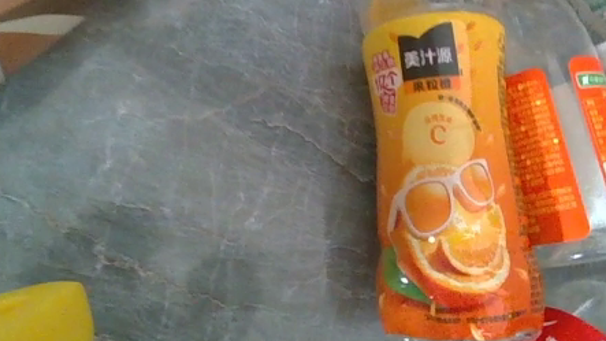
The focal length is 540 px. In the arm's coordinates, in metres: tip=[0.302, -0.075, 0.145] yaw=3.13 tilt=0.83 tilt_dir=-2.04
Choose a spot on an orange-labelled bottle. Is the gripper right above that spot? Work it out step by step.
Orange-labelled bottle: at (448, 180)
Where the gripper would land: (208, 268)
Gap right in the image ≈ 0.075 m
Gap up in the image ≈ 0.031 m
Image right, in the arm's axes = (cos(yaw), sin(yaw)) = (cos(3.13), sin(3.13)) = (-1.000, 0.012)
Image up, in the arm's axes = (-sin(yaw), cos(yaw)) = (-0.012, -1.000)
Move = gap right × image right + gap up × image up = 0.075 × (-1.000, 0.012) + 0.031 × (-0.012, -1.000) = (-0.075, -0.030) m
New position = tip + move = (0.302, -0.075) + (-0.075, -0.030) = (0.227, -0.105) m
Distance to move = √((-0.075)² + (-0.030)²) = 0.081 m
Lined up (within 0.02 m)? 0.081 ≥ 0.02, so no
